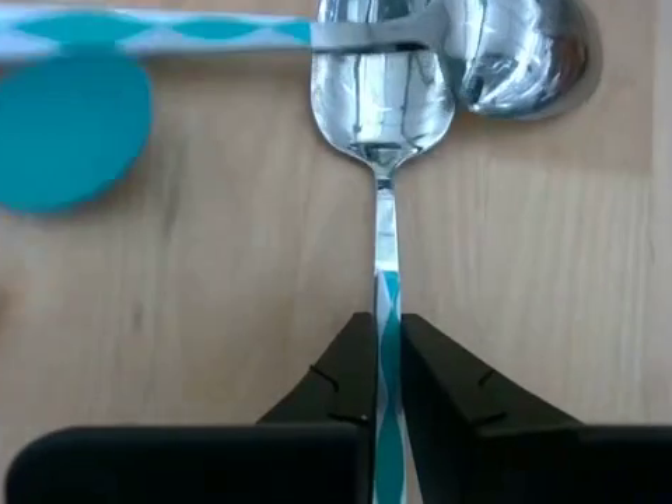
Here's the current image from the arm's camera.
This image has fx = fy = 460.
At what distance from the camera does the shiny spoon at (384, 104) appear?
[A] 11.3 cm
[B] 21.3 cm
[A] 11.3 cm
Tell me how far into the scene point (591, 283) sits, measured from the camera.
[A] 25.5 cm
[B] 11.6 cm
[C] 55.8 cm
[B] 11.6 cm
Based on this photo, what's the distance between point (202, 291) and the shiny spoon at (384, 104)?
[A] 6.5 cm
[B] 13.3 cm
[A] 6.5 cm
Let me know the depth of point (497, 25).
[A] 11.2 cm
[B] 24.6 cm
[A] 11.2 cm
